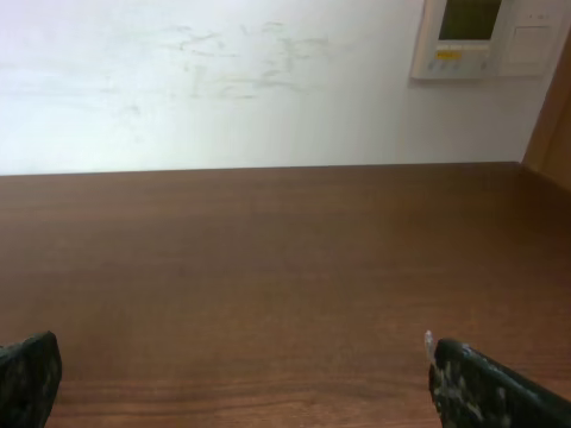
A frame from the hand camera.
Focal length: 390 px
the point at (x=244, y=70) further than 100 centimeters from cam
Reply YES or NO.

NO

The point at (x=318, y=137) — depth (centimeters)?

62.9

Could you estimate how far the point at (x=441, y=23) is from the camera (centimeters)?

56.8

